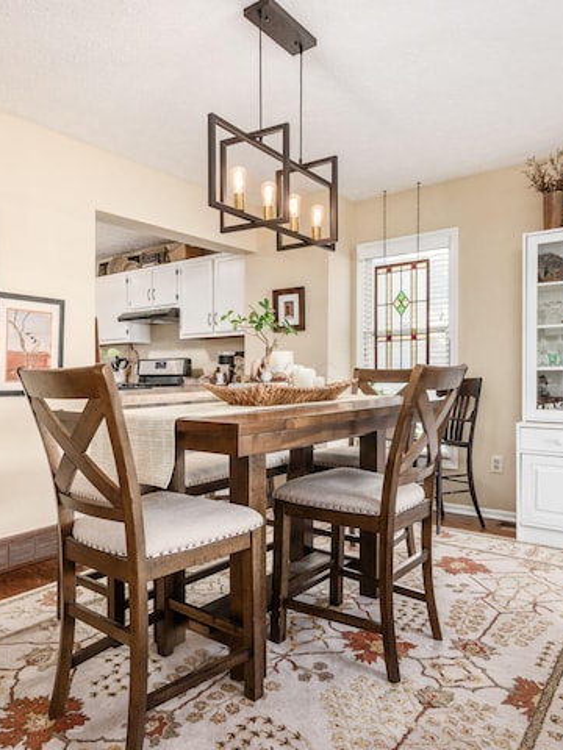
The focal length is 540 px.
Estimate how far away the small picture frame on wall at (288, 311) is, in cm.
450.0
